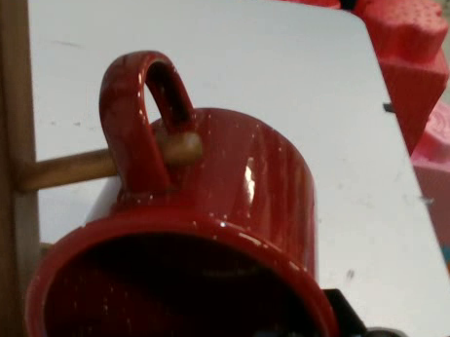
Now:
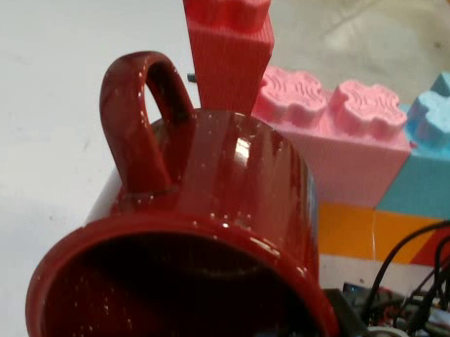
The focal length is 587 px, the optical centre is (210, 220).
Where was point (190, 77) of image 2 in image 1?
[386, 107]
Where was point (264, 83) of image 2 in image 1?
[429, 118]
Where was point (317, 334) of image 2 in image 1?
on the gripper
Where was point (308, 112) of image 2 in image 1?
out of view
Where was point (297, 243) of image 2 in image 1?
on the gripper
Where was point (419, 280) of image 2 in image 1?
out of view
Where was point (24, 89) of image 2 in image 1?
hidden
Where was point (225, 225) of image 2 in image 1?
moved
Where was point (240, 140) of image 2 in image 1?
moved
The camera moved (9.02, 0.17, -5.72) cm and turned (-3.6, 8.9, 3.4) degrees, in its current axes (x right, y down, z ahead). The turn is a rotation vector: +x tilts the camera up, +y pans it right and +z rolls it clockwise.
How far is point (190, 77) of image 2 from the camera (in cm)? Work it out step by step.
Match in image 1: (386, 107)
Lens distortion: small
Without the rotation = (386, 107) rotated by (3.6, -8.9, -3.4) degrees = (284, 65)
Parallax in x = 284 - 190 = 94 px
Pixels from centre = 284 - 210 = 74 px
Depth = (focal length * move right - pixels from centre * move ahead) / parallax = (587 * 9.02 - 74 * (-5.72)) / 94 = (5294.74 - (-423.28)) / 94 = 5718.02 / 94 = 60.8 cm
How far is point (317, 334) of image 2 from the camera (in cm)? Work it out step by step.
Match in image 1: it moves with the camera, so can't triangulate
Depth ≈ 14.8 cm
